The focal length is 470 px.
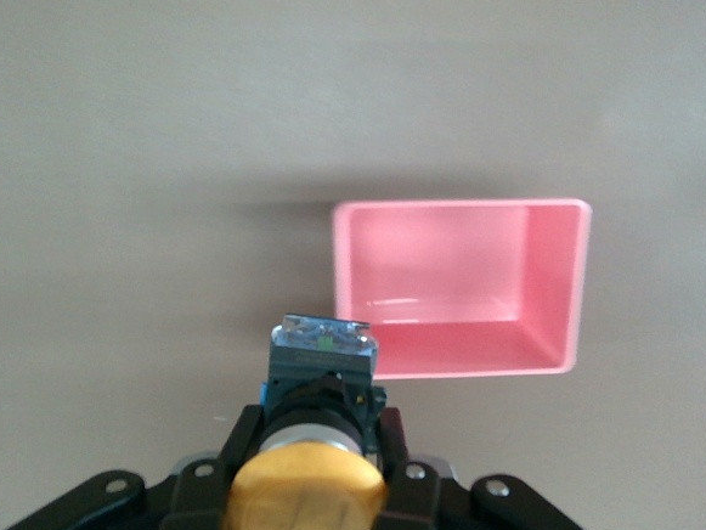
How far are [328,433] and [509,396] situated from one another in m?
0.296

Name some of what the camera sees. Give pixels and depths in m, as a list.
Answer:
- pink box (555, 305): 0.311 m
- yellow button (306, 497): 0.108 m

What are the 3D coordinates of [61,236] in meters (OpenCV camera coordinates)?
(-0.208, -0.020, 0.334)

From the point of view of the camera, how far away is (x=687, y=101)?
1.084ft

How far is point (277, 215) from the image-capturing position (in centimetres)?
33.7

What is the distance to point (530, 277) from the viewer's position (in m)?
0.344

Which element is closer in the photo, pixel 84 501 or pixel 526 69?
pixel 84 501

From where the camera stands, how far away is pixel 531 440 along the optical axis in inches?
15.27

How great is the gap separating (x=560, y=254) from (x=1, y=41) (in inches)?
15.31

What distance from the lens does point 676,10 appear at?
316mm

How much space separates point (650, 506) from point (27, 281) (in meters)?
0.541

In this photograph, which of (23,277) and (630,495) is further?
(630,495)

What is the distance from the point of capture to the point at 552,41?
12.51 inches

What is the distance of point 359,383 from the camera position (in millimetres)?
151

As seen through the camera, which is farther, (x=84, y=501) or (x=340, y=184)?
(x=340, y=184)

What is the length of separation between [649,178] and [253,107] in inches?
11.43

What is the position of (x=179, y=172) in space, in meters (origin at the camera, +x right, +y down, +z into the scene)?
(-0.121, -0.065, 0.328)

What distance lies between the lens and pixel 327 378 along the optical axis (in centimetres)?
14.6
